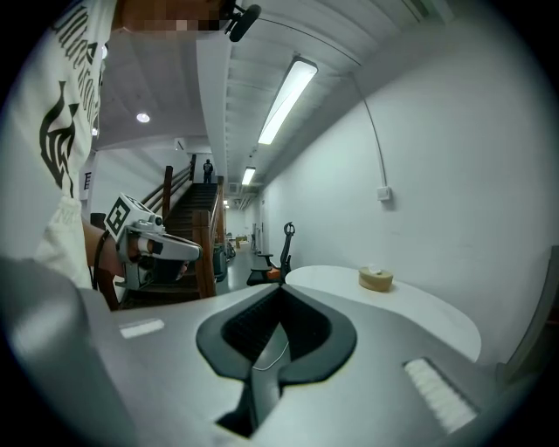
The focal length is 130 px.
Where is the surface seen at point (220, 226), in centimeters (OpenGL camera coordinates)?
(-139.3, -9.4, -286.2)

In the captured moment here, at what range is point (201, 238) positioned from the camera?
46.01 inches

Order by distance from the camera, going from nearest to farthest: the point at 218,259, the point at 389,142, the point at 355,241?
the point at 389,142
the point at 355,241
the point at 218,259

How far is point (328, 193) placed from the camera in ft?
4.52

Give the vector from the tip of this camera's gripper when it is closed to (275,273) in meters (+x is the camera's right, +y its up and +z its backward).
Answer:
(-0.070, -0.641, -1.603)

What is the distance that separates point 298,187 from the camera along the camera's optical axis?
201.3cm

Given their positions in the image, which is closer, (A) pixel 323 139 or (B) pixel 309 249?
(A) pixel 323 139

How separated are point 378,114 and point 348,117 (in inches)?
13.11

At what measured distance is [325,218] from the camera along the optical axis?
1.45 meters

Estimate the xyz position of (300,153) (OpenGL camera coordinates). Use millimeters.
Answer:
(304, 1073, -1888)

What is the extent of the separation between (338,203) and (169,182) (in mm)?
3719

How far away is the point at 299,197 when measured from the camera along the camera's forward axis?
2.01 m

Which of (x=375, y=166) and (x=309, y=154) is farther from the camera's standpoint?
(x=309, y=154)

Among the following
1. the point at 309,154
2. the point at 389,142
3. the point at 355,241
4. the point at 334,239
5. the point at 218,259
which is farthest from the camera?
the point at 218,259

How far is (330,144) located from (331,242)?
107.5cm

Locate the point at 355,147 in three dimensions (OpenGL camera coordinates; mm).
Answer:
(654, 669, -985)

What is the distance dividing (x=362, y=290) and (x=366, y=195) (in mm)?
713

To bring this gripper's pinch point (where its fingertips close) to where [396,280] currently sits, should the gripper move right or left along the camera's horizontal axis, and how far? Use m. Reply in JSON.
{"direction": "right", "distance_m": 0.804}

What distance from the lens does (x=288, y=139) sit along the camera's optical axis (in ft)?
7.05

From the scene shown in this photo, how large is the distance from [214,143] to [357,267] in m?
2.56

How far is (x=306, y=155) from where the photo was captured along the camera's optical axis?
5.761 feet

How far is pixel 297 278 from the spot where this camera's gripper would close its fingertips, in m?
0.91

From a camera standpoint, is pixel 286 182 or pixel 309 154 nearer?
pixel 309 154

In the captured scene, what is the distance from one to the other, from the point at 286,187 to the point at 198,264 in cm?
190.8

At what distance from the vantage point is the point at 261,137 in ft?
5.04

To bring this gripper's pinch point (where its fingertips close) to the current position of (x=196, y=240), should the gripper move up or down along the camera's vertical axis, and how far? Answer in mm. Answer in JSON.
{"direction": "down", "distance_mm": 124}

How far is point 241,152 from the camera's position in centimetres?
255.9
